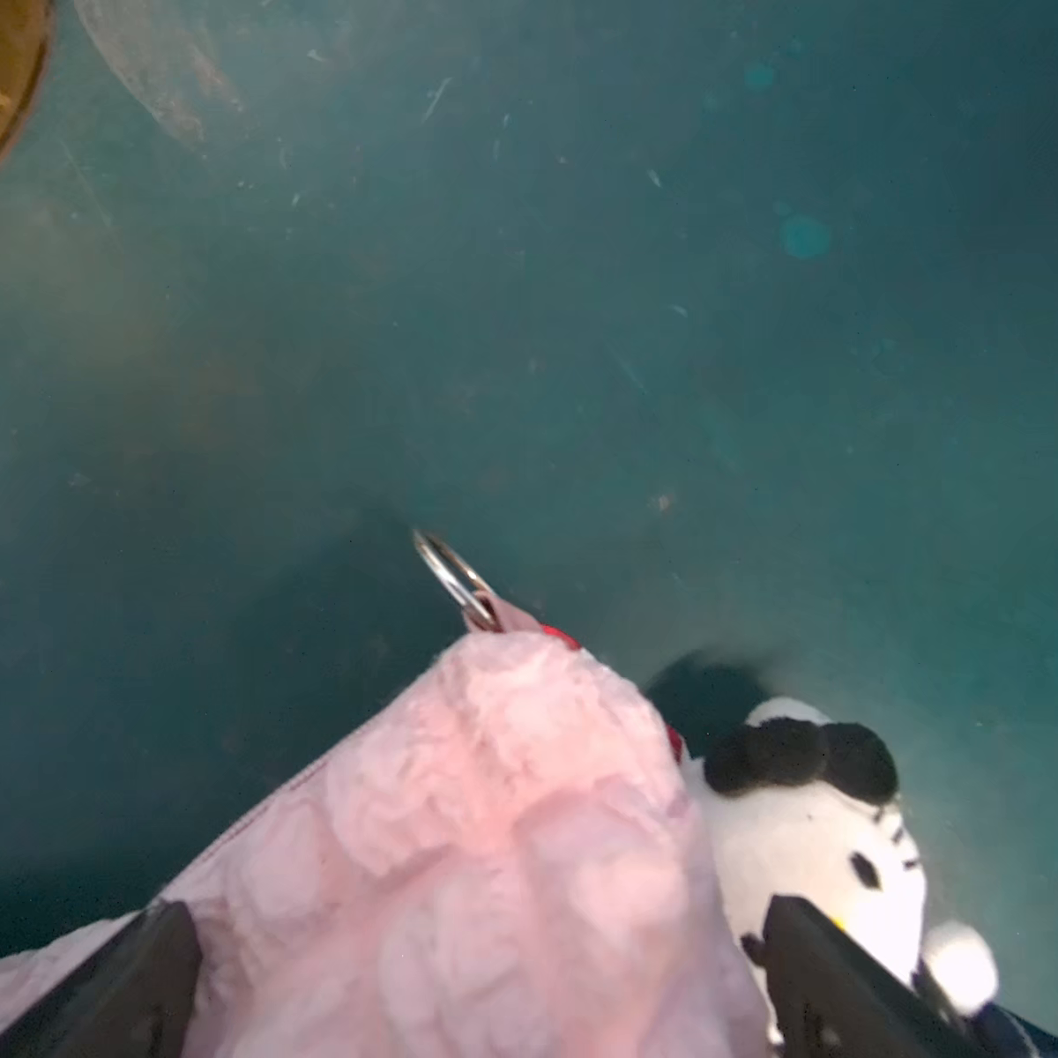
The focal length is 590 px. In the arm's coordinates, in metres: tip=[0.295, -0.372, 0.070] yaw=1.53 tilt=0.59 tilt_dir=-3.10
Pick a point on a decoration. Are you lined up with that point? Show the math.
Decoration: pixel (815, 842)
Spot straight below the gripper: (479, 911)
Offset right in the image ≈ 0.064 m
Offset up in the image ≈ 0.005 m
Image right, in the arm's axes = (cos(yaw), sin(yaw)) = (cos(1.53), sin(1.53)) = (0.041, 0.999)
Image up, in the arm's axes = (-sin(yaw), cos(yaw)) = (-0.999, 0.041)
Move = offset right * image right + offset up * image up = 0.064 * (0.041, 0.999) + 0.005 * (-0.999, 0.041) = (-0.002, 0.064) m
New position = tip + move = (0.295, -0.372) + (-0.002, 0.064) = (0.293, -0.308) m
Distance to move = sqrt((-0.002)^2 + 0.064^2) = 0.064 m
Lined up (within 0.02 m)? 0.064 >= 0.02, so no
